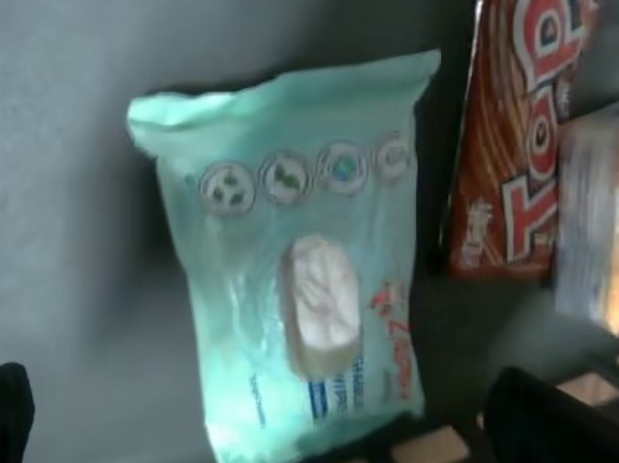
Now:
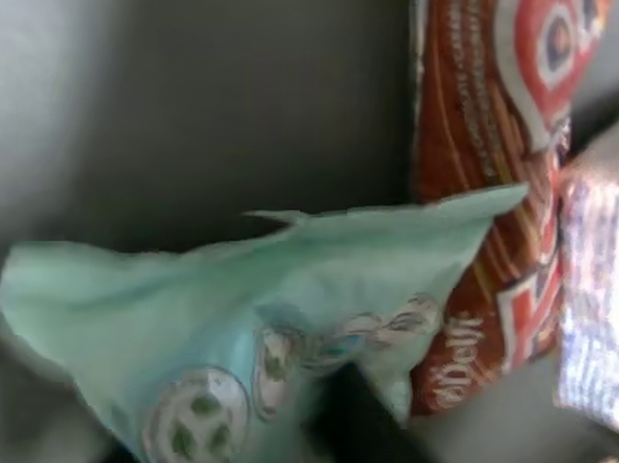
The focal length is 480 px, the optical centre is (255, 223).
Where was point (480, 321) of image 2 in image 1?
[490, 206]
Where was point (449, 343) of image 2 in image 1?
[470, 220]
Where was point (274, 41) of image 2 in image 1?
[385, 15]
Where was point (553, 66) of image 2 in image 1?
[543, 44]
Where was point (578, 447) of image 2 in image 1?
[574, 378]
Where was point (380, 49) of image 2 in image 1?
[445, 30]
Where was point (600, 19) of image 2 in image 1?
[583, 28]
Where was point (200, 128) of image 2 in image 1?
[339, 55]
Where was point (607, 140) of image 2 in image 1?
[594, 113]
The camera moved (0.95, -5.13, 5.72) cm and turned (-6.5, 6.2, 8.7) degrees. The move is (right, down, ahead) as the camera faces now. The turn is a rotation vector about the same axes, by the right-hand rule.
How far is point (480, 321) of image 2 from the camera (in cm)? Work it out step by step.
In image 1: (490, 206)
Lens distortion: small
With the camera's turn undone = (490, 206) rotated by (6.5, -6.2, -8.7) degrees = (422, 123)
Parallax in y = 123 - 321 = -198 px
Pixels from centre = 123 - 223 = -100 px
Depth = (focal length × move down - pixels from centre × move ahead) / parallax = (480 × (-5.13) - (-100) × 5.72) / (-198) = (-2462.4 - (-572)) / (-198) = -1890.4 / (-198) = 9.5 cm
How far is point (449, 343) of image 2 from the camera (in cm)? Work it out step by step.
In image 1: (470, 220)
Lens distortion: small
With the camera's turn undone = (470, 220) rotated by (6.5, -6.2, -8.7) degrees = (405, 139)
Parallax in y = 139 - 343 = -204 px
Pixels from centre = 139 - 223 = -84 px
Depth = (focal length × move down - pixels from centre × move ahead) / parallax = (480 × (-5.13) - (-84) × 5.72) / (-204) = (-2462.4 - (-480.48)) / (-204) = -1981.92 / (-204) = 9.7 cm
